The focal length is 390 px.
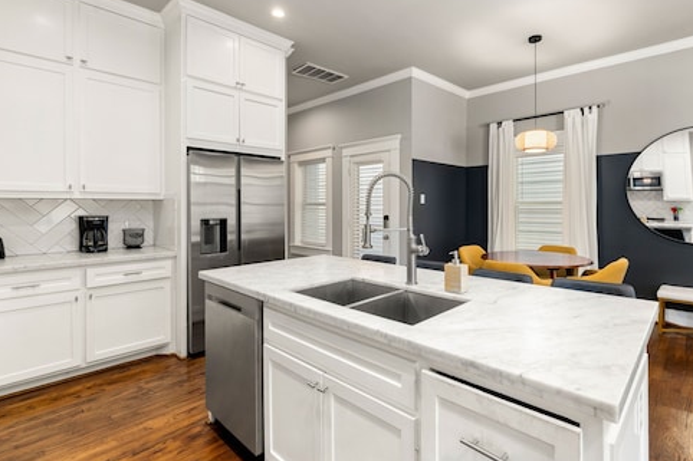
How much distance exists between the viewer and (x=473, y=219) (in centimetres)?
540

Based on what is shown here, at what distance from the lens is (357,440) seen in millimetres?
1378

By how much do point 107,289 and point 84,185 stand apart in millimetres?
834

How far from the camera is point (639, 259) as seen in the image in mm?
3933

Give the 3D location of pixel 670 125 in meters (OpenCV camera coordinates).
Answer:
(3.40, -1.10, 3.65)

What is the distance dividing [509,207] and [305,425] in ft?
13.6

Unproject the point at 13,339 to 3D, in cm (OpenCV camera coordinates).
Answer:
(-216, 70, 282)

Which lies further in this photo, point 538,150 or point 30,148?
point 538,150

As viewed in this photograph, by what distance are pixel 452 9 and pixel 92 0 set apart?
9.65 ft

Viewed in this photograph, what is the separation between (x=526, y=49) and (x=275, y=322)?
3.93m

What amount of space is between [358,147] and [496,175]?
1921mm

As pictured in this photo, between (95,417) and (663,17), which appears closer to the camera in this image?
(95,417)

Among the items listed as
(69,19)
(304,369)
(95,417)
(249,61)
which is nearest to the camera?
(304,369)

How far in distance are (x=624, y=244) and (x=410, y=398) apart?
411 cm

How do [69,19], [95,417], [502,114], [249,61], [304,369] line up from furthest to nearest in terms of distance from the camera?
[502,114] → [249,61] → [69,19] → [95,417] → [304,369]

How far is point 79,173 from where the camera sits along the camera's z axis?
320cm

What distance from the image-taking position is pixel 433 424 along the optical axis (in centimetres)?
110

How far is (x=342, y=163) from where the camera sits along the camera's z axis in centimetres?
552

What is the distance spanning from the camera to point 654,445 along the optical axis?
1978 millimetres

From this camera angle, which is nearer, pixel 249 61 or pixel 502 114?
pixel 249 61

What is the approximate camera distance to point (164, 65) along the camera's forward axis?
3.55 meters

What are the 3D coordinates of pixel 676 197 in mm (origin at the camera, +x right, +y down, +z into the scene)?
(3436, -344, 3663)

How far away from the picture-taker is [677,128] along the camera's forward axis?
3610mm
